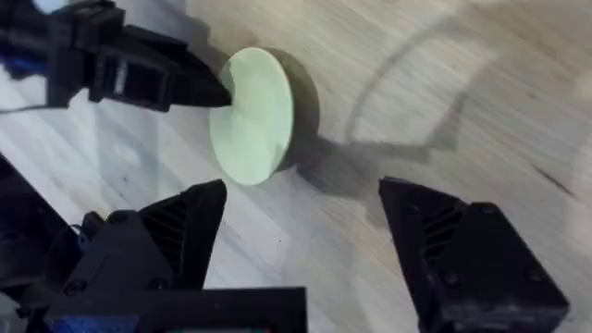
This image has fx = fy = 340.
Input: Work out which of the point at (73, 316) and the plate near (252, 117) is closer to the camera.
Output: The point at (73, 316).
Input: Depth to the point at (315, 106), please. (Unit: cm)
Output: 28.5 centimeters.
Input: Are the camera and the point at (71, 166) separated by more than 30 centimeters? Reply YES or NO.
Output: YES.
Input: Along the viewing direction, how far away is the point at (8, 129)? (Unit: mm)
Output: 515 millimeters.
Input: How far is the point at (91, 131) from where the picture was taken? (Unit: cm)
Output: 42.8 centimeters.
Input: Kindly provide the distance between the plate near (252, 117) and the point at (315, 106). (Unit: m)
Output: 0.056 meters.
